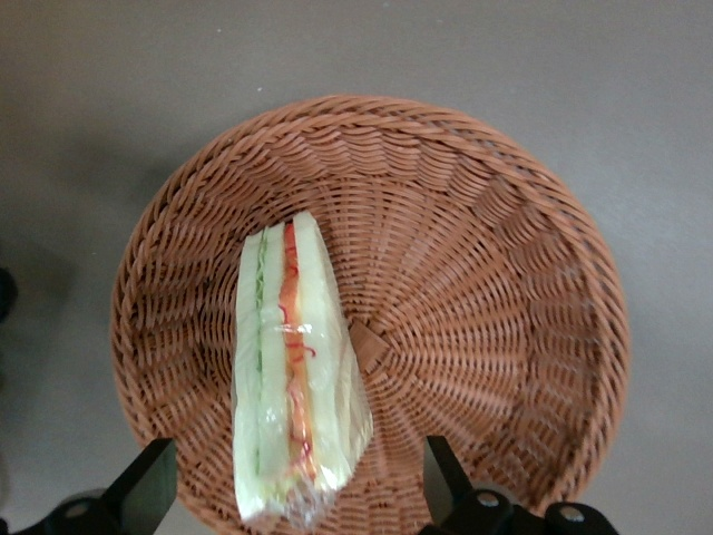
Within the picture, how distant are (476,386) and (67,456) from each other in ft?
1.023

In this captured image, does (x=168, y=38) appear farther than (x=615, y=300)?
Yes

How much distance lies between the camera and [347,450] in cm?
19.0

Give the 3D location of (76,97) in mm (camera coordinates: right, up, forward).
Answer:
(-188, 117, 285)

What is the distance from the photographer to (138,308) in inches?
9.58

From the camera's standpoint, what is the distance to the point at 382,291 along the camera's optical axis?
0.279 metres

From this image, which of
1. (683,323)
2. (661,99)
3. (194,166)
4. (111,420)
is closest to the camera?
(194,166)

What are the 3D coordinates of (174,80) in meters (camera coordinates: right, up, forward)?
(-0.120, 0.125, 0.278)

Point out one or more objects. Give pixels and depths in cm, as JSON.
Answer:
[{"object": "basket", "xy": [479, 279], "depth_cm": 27.2}, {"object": "sandwich", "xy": [296, 369], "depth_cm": 19.7}]

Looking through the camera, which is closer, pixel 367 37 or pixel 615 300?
pixel 615 300

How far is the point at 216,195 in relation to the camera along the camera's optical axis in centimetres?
24.3

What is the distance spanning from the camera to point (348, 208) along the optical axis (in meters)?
0.270

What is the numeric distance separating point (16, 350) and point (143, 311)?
15.3 cm

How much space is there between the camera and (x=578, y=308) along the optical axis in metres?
0.239

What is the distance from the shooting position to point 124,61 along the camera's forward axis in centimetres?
27.9

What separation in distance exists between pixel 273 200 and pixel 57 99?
0.542ft

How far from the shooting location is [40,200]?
0.979 ft

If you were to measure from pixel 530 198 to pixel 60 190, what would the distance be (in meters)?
0.305
